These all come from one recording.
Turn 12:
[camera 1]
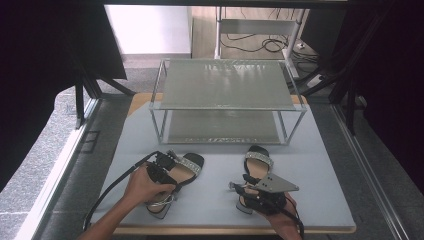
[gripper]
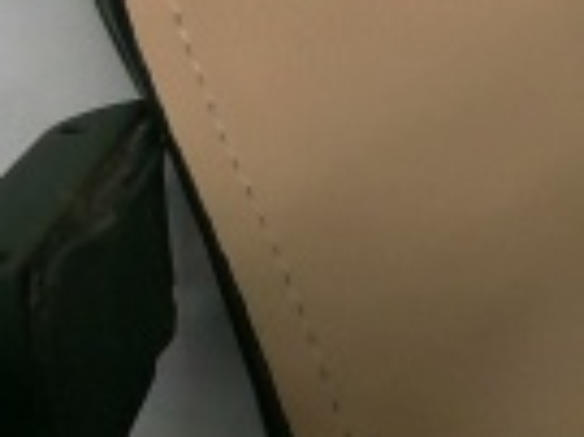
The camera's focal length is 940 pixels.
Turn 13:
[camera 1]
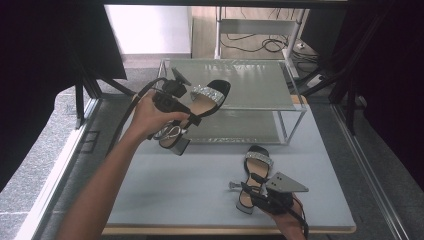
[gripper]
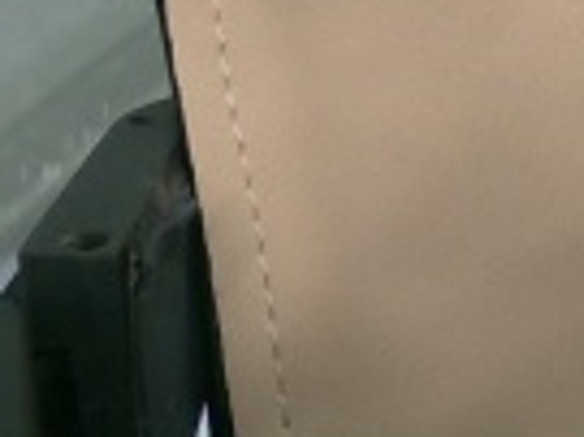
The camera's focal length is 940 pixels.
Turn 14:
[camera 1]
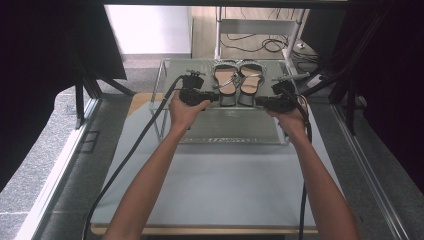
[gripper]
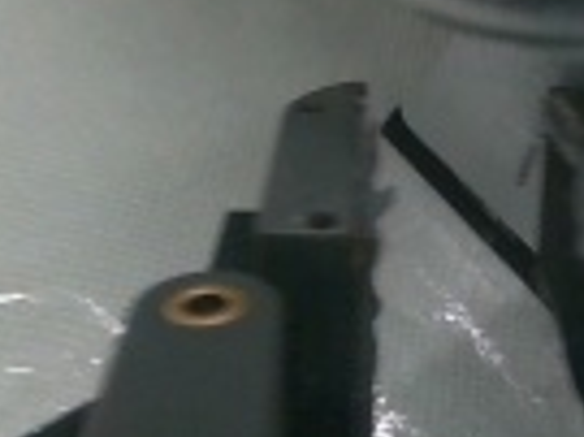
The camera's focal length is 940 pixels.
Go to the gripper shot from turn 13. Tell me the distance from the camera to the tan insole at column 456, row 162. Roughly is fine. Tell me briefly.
8 cm.

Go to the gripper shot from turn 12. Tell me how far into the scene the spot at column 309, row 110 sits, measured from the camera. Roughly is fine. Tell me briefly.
Looks like 9 cm.

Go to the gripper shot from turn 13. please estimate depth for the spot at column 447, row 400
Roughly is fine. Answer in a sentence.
The spot at column 447, row 400 sits about 9 cm away.

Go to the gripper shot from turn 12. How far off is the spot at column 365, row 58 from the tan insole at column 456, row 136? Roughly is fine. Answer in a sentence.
It comes to 1 cm.

